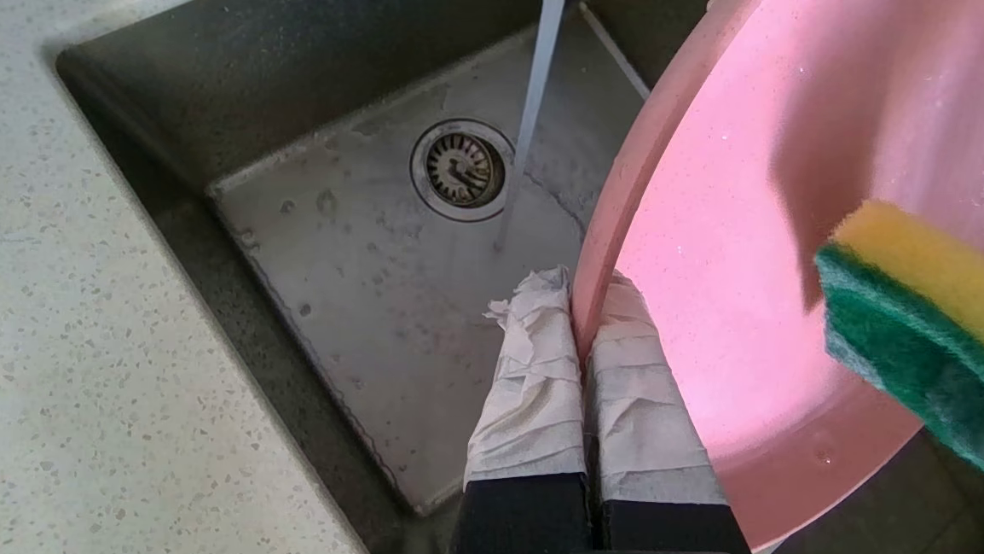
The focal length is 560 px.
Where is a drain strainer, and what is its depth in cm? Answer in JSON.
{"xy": [460, 160], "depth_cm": 57.8}
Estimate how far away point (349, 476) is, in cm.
38.4
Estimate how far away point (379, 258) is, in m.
0.53
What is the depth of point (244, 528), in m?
0.28
